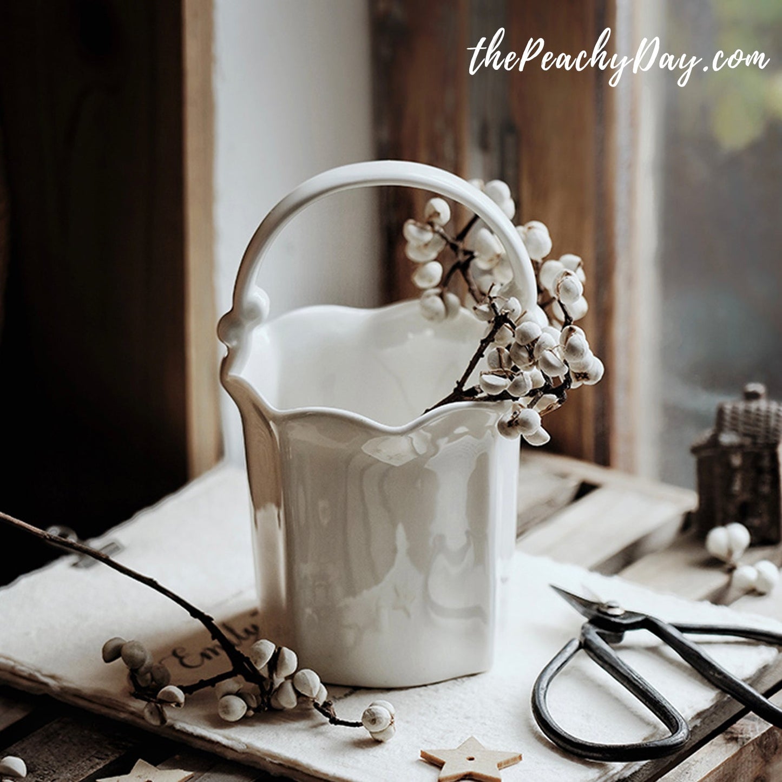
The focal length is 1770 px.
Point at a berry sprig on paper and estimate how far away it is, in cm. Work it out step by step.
Pixel: (242, 688)
Endpoints: (104, 660), (393, 709)
Span in the image = √((393 - 104)² + (709 - 660)²) = 293 px
Physical span ≈ 9.9 cm
Distance = focal length · physical span / span in the image = 1770 · 9.9 / 293 = 59.8 cm
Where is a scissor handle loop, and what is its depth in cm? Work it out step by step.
Pixel: (629, 684)
Endpoints: (546, 667), (678, 748)
Span in the image = √((678 - 546)² + (748 - 667)²) = 155 px
Physical span ≈ 5.2 cm
Distance = focal length · physical span / span in the image = 1770 · 5.2 / 155 = 59.4 cm
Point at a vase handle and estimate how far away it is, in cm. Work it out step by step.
Pixel: (353, 179)
Endpoints: (241, 263), (494, 202)
Span in the image = √((494 - 241)² + (263 - 202)²) = 260 px
Physical span ≈ 8.8 cm
Distance = focal length · physical span / span in the image = 1770 · 8.8 / 260 = 59.9 cm
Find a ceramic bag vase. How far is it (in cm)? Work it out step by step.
Pixel: (374, 465)
Endpoints: (343, 168), (394, 684)
Span in the image = √((394 - 343)² + (684 - 168)²) = 519 px
Physical span ≈ 17.8 cm
Distance = focal length · physical span / span in the image = 1770 · 17.8 / 519 = 60.7 cm
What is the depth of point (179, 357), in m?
0.82
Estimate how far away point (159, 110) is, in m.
0.79
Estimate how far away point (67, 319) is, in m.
0.86
